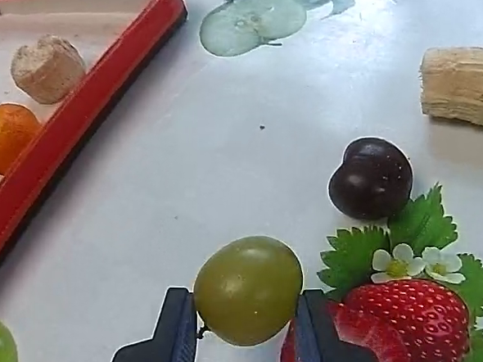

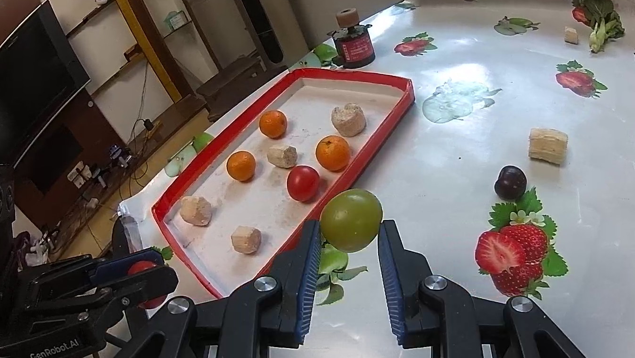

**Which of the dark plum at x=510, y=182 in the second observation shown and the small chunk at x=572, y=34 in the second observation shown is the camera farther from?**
small chunk

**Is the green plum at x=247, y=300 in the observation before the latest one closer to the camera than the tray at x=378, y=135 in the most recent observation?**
yes

